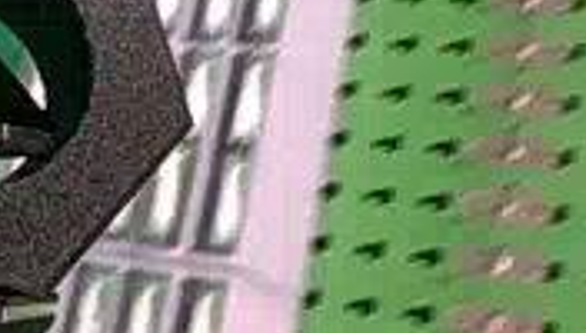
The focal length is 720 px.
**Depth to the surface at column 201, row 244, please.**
~50.2 cm

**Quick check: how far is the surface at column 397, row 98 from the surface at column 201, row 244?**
~26.5 cm

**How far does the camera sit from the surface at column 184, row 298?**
~49.1 cm

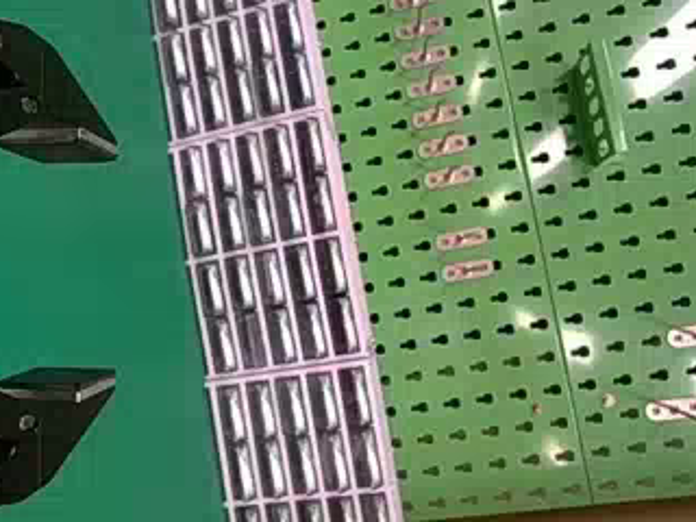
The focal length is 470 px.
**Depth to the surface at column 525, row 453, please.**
~72.2 cm

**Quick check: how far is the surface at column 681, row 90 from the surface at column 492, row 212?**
~32.1 cm

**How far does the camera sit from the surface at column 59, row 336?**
~41.0 cm

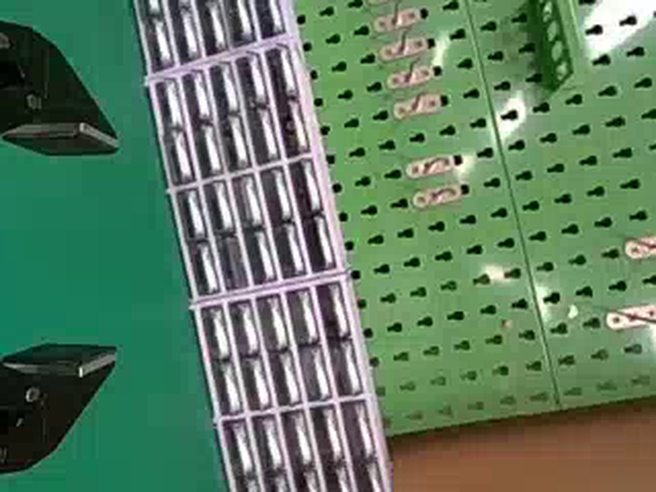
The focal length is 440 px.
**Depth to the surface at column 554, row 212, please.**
~71.4 cm

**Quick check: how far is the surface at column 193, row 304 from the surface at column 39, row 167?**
~27.1 cm

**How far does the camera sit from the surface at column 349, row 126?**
~75.8 cm

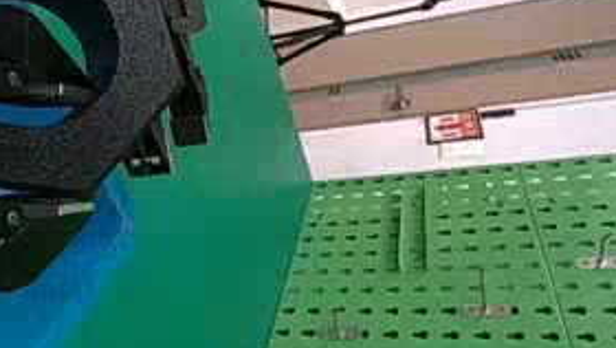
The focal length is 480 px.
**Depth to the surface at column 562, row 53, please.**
~172.1 cm

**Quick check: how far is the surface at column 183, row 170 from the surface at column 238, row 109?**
~25.1 cm

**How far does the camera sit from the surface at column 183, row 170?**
~69.2 cm

